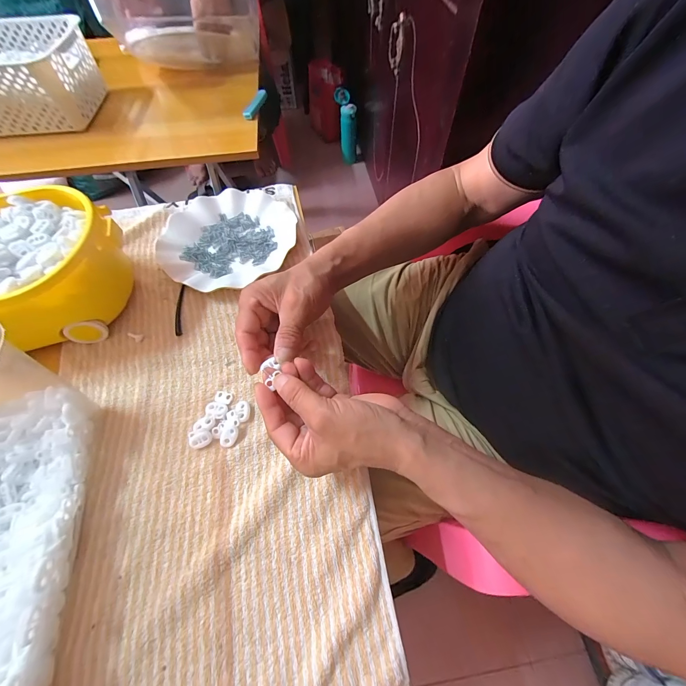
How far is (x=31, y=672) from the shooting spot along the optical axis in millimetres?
209

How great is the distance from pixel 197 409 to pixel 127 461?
7.9cm

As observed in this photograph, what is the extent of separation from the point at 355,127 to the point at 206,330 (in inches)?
50.02

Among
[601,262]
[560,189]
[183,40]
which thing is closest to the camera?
[601,262]

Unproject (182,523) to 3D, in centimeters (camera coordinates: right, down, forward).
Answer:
(-14.8, 16.6, 28.1)

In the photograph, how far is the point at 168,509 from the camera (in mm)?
287

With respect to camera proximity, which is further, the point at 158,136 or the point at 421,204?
the point at 158,136

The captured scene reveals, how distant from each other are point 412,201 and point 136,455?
416mm

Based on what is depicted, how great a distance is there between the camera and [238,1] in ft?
2.252

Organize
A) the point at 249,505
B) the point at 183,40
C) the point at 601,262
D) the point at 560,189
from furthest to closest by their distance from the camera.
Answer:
the point at 183,40 > the point at 249,505 > the point at 560,189 > the point at 601,262

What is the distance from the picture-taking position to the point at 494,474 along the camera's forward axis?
0.238 meters

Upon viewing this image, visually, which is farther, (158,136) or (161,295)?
(158,136)

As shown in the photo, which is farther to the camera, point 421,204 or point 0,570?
point 421,204

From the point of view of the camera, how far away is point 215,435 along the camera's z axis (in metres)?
0.313

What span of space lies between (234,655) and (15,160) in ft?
2.761

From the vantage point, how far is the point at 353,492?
28.8 cm

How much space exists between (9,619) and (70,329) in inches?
10.09

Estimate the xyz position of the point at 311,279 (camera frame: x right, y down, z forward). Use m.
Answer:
(-0.031, -0.063, 0.301)

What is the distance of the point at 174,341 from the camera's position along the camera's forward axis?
14.56 inches

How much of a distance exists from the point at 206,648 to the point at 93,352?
12.64 inches

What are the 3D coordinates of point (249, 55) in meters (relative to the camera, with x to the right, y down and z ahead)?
(-0.216, -0.665, 0.706)

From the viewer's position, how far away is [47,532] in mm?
249

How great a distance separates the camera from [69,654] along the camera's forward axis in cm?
24.1
